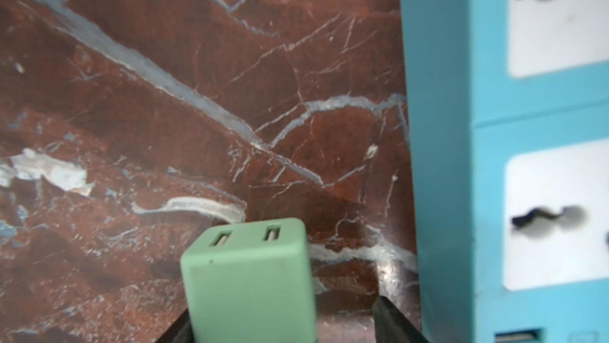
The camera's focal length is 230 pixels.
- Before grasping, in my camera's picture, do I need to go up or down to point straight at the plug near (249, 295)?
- up
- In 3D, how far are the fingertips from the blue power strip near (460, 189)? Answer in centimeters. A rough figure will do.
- approximately 7 centimeters
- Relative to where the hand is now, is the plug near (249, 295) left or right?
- left
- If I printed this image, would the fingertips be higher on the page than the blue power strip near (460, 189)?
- no
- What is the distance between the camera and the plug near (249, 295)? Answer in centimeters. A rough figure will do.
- approximately 7 centimeters
